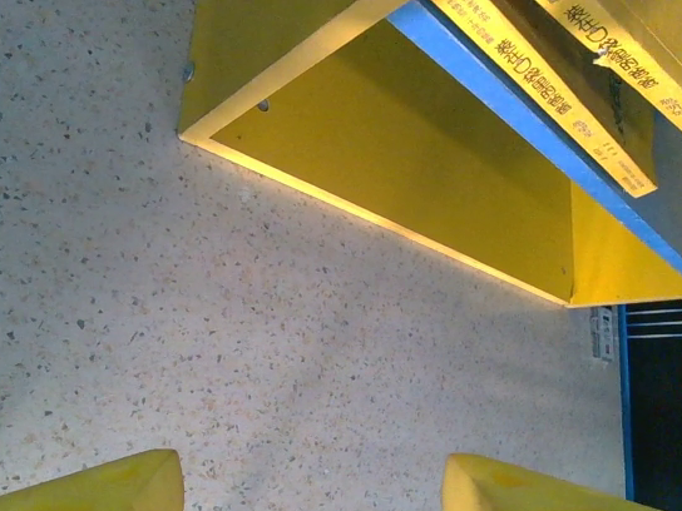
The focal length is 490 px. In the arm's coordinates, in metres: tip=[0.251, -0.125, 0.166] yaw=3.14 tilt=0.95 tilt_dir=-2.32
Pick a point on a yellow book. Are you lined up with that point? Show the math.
Yellow book: pixel (601, 112)
Going straight down, the gripper lands at: (62, 423)
Offset right in the image ≈ 0.177 m
Offset up in the image ≈ 0.142 m
Image right, in the arm's axes = (cos(yaw), sin(yaw)) = (cos(3.14), sin(3.14)) = (-1.000, 0.002)
Image up, in the arm's axes = (-sin(yaw), cos(yaw)) = (-0.002, -1.000)
Move = offset right · image right + offset up · image up = 0.177 · (-1.000, 0.002) + 0.142 · (-0.002, -1.000) = (-0.177, -0.142) m
Goal = tip + move = (0.251, -0.125) + (-0.177, -0.142) = (0.074, -0.267) m
Distance to move = √((-0.177)² + (-0.142)²) = 0.227 m
Lined up (within 0.02 m)? 0.227 ≥ 0.02, so no
